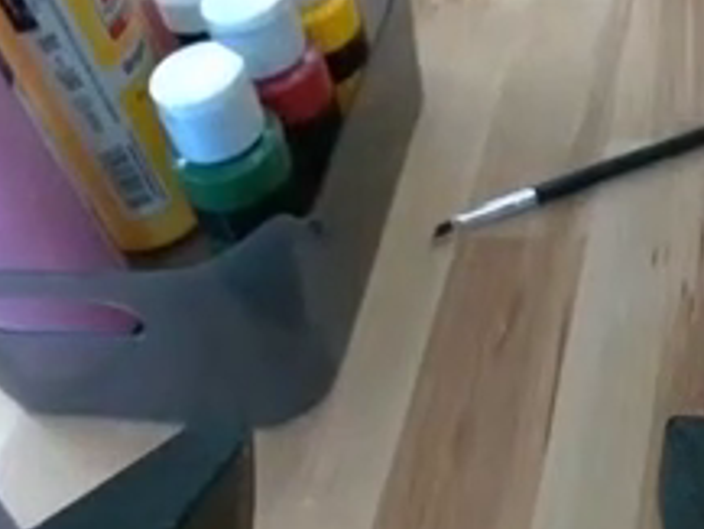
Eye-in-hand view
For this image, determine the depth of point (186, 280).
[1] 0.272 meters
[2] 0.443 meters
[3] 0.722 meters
1

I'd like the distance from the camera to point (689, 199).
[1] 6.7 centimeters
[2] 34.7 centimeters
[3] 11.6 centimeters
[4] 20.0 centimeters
2

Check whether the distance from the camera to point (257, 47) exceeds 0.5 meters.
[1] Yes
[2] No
2

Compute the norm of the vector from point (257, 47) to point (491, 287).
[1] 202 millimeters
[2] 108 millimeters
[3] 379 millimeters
2

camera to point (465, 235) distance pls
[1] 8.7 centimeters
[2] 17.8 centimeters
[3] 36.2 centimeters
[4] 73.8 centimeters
3

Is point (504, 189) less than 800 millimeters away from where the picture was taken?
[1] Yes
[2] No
1

